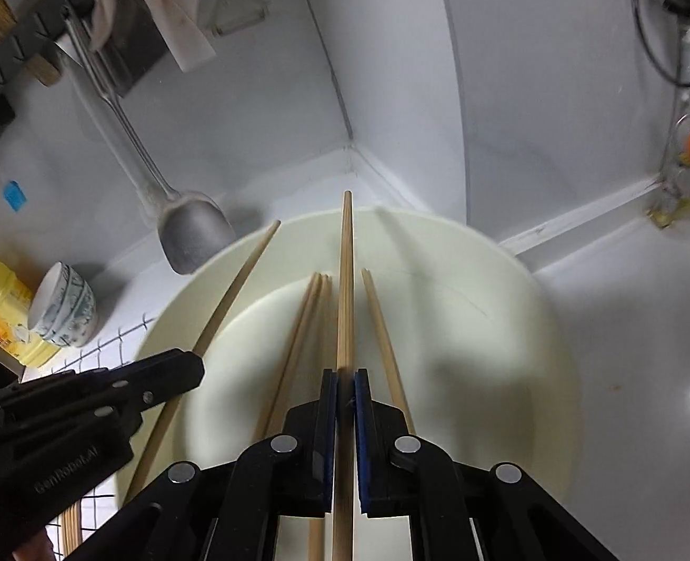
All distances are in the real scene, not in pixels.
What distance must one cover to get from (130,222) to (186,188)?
0.102m

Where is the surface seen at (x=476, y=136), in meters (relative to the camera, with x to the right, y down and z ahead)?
(0.077, -0.086, 0.167)

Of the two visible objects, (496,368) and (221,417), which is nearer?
(496,368)

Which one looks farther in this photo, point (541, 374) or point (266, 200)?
point (266, 200)

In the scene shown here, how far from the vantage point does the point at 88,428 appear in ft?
0.216

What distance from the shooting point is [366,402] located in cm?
9.7

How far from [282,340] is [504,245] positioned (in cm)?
18.9

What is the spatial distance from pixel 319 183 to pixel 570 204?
31.5cm

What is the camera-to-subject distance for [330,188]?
42.2cm

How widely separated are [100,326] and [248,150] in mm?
339

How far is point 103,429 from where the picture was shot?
7.1 cm

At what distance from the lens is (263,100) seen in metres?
0.348

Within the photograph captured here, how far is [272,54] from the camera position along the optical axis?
1.015 feet

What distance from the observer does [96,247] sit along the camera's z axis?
387 mm

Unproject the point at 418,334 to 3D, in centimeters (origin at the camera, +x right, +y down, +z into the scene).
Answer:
(5.1, 3.7, 22.0)

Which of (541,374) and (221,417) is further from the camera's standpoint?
(221,417)

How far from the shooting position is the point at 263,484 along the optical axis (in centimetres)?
5.9

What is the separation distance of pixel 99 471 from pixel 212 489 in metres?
0.042

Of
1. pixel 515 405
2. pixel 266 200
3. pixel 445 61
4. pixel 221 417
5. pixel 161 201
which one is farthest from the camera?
pixel 266 200

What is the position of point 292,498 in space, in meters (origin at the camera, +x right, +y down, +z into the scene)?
(-0.012, 0.050, 0.062)

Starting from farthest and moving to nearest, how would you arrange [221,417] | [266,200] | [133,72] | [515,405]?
[266,200]
[133,72]
[221,417]
[515,405]

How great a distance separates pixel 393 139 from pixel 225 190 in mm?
244

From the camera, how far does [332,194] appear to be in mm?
410
